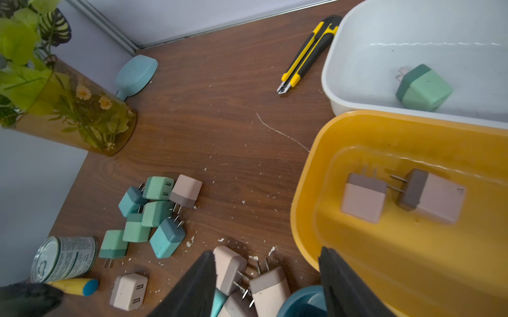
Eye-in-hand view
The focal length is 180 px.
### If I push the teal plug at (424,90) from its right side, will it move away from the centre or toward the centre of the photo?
toward the centre

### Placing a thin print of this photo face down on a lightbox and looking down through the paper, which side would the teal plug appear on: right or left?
left

